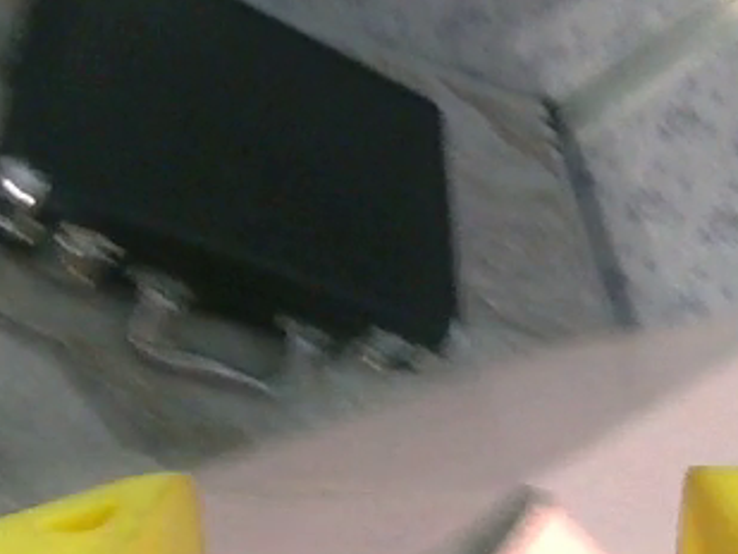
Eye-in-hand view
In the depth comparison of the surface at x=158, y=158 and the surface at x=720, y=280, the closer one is the surface at x=158, y=158.
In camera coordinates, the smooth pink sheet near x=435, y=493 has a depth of 0.23 m.
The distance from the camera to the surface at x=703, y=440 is 0.23 m.
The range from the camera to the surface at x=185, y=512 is 0.09 m.
